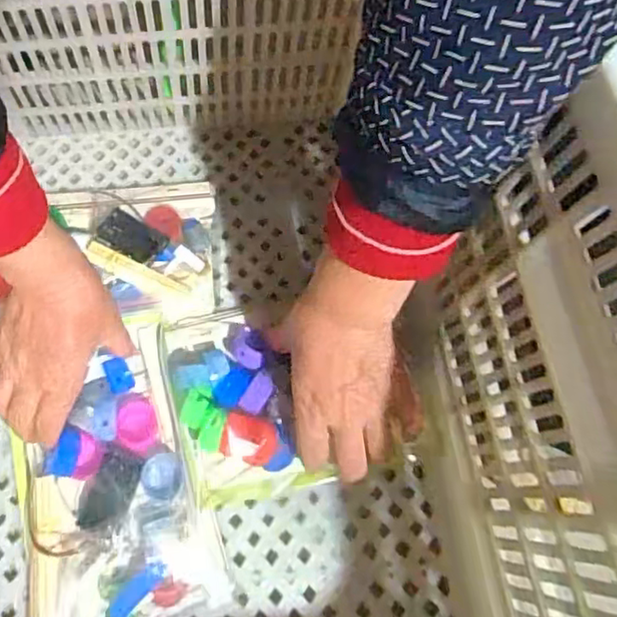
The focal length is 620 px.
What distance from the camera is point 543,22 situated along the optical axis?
24.0 centimetres

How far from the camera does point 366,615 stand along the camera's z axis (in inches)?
20.08

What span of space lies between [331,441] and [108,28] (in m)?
0.345

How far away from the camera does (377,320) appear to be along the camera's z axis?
1.380 feet

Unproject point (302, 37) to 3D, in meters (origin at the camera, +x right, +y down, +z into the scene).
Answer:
(-0.004, -0.222, 0.485)

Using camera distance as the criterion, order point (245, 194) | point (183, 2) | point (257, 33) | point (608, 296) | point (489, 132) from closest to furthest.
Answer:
point (489, 132)
point (608, 296)
point (183, 2)
point (257, 33)
point (245, 194)

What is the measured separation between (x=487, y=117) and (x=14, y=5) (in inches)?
13.46

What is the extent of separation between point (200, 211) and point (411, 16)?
1.081 feet

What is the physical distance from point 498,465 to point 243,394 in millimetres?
175

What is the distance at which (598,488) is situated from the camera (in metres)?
0.359

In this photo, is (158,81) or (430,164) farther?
(158,81)

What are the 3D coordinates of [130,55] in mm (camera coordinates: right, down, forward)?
(-146, -209, 472)

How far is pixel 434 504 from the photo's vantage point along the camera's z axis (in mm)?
538

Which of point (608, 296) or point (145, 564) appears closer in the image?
point (608, 296)

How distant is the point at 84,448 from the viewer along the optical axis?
0.488 metres

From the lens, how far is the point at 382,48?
0.945 feet

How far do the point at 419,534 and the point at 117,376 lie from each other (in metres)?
0.248

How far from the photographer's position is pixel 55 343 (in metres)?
0.423

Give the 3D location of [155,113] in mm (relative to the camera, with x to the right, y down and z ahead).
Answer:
(-145, -185, 558)

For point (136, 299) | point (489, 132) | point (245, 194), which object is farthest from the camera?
point (245, 194)

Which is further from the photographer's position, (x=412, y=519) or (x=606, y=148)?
(x=412, y=519)

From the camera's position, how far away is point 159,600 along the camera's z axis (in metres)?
0.474

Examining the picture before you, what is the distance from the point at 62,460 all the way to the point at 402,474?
25.5cm
